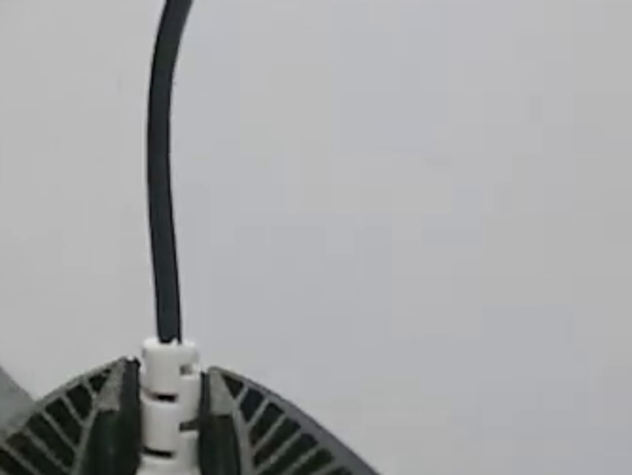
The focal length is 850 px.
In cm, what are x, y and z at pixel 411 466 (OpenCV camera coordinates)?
(5.1, 12.3, 46.9)

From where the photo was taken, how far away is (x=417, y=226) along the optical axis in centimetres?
45.9

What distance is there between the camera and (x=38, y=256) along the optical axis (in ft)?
1.823

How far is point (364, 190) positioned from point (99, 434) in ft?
1.208

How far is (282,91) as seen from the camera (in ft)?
1.578

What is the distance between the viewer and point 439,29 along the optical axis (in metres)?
0.446

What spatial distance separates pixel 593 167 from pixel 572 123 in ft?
0.075

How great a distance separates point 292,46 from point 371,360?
7.08 inches

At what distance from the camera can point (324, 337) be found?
48.3cm

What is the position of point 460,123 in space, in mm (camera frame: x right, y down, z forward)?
(74, -58, 446)

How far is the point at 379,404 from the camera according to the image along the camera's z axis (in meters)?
0.473

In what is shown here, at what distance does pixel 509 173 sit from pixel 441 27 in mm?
83

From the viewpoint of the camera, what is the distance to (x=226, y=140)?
497mm

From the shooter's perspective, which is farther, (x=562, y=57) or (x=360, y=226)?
(x=360, y=226)

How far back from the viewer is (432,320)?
1.506 ft

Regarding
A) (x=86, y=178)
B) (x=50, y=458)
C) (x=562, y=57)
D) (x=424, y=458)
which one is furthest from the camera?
(x=86, y=178)

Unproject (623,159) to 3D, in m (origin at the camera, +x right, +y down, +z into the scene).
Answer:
(0.143, -0.037, 0.417)

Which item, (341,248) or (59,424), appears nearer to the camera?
(59,424)

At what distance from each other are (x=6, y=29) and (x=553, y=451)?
1.376 feet

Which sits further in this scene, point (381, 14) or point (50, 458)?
point (381, 14)

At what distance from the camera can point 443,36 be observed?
1.461 ft

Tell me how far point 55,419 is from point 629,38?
14.48 inches

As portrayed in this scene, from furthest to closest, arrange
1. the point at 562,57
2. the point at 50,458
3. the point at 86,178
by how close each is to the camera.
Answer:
1. the point at 86,178
2. the point at 562,57
3. the point at 50,458
